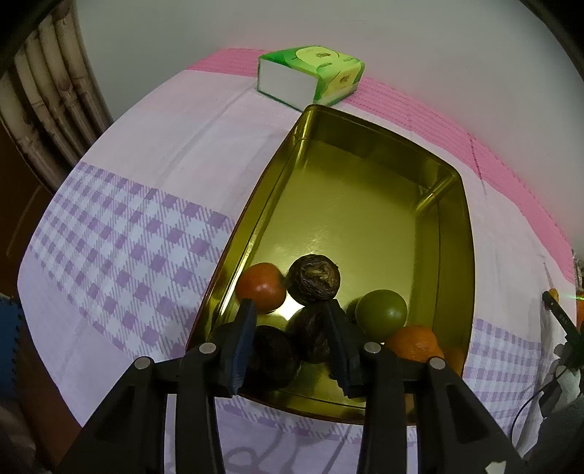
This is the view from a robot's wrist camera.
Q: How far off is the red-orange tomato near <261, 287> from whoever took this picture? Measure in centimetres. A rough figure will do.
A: 14 centimetres.
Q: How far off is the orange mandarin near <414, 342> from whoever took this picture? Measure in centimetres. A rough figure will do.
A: 11 centimetres.
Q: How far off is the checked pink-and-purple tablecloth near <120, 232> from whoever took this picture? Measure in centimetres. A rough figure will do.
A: 16 centimetres.
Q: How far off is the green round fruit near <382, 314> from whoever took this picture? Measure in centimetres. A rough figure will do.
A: 13 centimetres.
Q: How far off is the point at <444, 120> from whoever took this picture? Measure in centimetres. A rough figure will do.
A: 32 centimetres.
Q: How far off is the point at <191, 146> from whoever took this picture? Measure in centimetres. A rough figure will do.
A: 21 centimetres.
